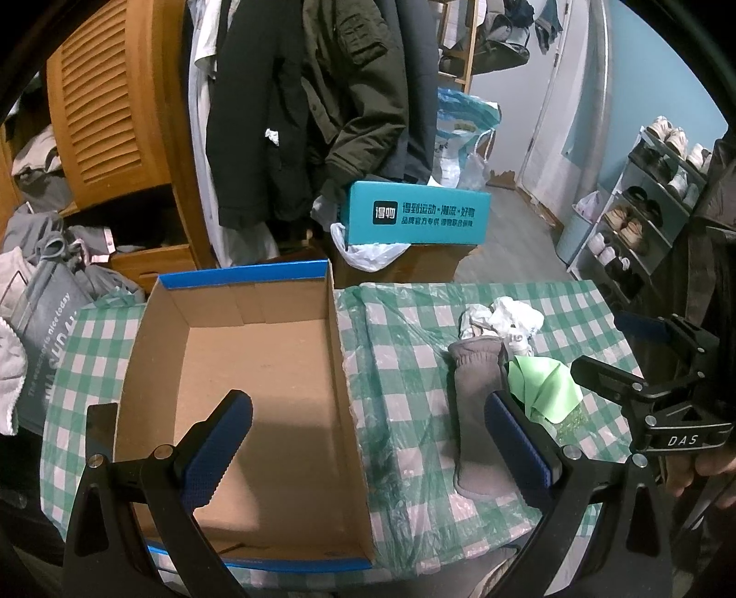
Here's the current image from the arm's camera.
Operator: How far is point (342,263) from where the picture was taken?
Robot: 0.713 m
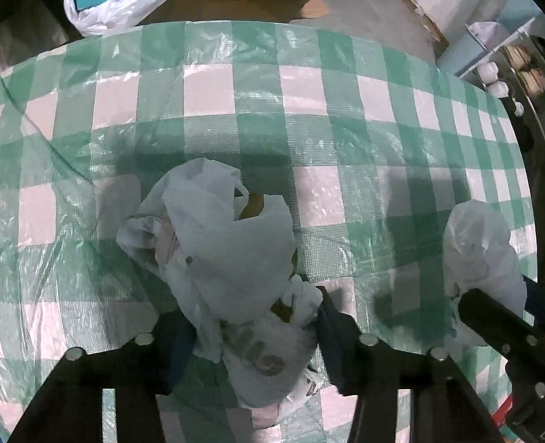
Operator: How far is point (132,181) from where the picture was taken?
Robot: 0.116 m
